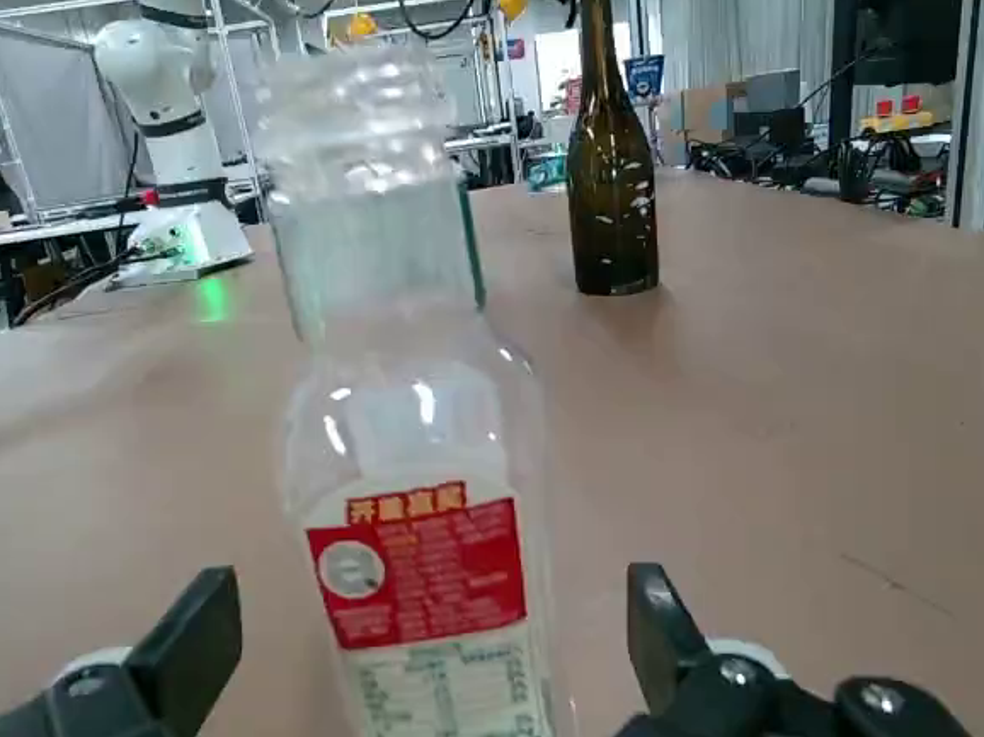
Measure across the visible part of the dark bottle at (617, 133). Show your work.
Actual span ≈ 6.6 cm
Endpoints: (573, 136), (642, 132)
Span in the image = sqrt((642 - 573)^2 + (136 - 132)^2) = 69 px
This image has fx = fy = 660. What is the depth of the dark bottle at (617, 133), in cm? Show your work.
Distance from the camera = focal length * actual span / span in the image = 660 * 6.6 / 69 = 63.1 cm
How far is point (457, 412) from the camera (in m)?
0.128
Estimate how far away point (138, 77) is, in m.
0.998
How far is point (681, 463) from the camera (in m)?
0.346
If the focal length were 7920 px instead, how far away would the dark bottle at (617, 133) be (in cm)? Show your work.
Distance from the camera = focal length * actual span / span in the image = 7920 * 6.6 / 69 = 757.6 cm
